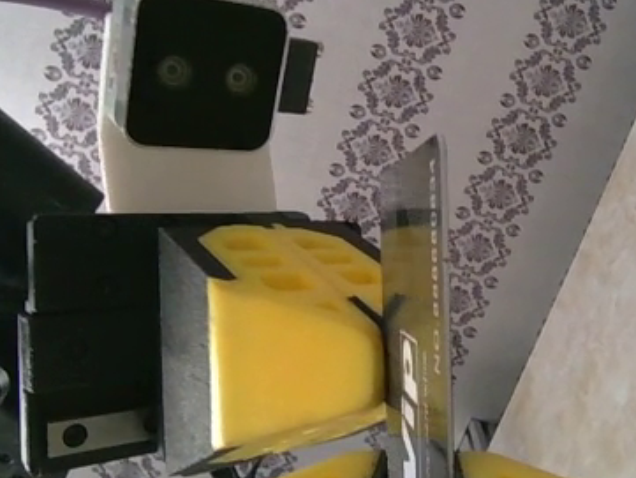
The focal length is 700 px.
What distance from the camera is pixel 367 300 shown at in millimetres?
144

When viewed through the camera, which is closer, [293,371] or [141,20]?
[293,371]

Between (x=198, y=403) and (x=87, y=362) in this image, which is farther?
(x=87, y=362)

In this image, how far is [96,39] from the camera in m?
0.637

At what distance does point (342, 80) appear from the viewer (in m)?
0.649

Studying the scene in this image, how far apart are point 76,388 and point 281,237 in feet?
0.214

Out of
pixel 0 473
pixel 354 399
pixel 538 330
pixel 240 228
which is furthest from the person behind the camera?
pixel 538 330

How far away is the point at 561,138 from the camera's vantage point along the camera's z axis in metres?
0.655

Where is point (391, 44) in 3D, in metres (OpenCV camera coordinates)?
(0.069, -0.180, 0.637)

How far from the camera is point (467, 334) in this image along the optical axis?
28.29 inches

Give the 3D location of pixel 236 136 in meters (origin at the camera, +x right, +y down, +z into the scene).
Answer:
(-0.023, -0.030, 0.206)

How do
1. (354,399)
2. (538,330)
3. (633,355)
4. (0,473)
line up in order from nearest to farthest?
(354,399)
(0,473)
(633,355)
(538,330)

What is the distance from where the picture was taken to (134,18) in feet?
0.601

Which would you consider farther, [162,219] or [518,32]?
[518,32]

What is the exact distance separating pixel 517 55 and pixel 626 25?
0.109 meters

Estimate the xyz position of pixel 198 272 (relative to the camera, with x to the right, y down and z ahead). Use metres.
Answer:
(-0.024, 0.007, 0.149)

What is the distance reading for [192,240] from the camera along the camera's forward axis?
166 millimetres

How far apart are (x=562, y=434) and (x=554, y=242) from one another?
0.218 m

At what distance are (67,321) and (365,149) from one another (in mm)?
507

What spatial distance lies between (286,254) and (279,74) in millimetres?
64

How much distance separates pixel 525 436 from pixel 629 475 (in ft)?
0.566

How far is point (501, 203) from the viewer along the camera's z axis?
2.221ft

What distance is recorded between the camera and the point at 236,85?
0.200m
